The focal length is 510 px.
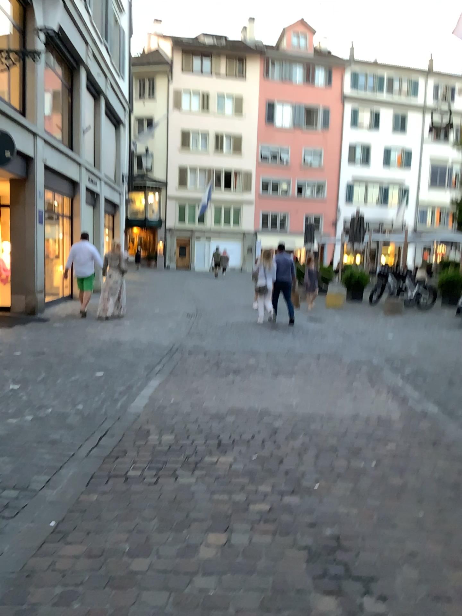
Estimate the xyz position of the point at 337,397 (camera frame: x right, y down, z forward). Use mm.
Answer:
(993, 891, 4781)

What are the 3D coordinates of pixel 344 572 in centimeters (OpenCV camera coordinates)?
(49, 117, 222)

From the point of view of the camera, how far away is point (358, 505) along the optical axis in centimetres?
284

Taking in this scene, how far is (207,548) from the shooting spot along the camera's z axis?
7.87 feet

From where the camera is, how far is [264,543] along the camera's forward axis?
2451 millimetres

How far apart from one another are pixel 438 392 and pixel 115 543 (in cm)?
333

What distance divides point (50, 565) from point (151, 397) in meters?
2.73

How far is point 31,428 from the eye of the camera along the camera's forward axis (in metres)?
4.03

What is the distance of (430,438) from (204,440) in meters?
1.67

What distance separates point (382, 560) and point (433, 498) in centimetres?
87

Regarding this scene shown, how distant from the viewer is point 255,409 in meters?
4.54

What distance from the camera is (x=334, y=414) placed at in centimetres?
431

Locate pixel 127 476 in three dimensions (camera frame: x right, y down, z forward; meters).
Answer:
(-0.64, 1.09, 3.20)

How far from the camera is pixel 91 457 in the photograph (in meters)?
3.52

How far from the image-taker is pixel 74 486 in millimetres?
3092

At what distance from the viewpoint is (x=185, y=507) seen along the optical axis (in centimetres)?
280
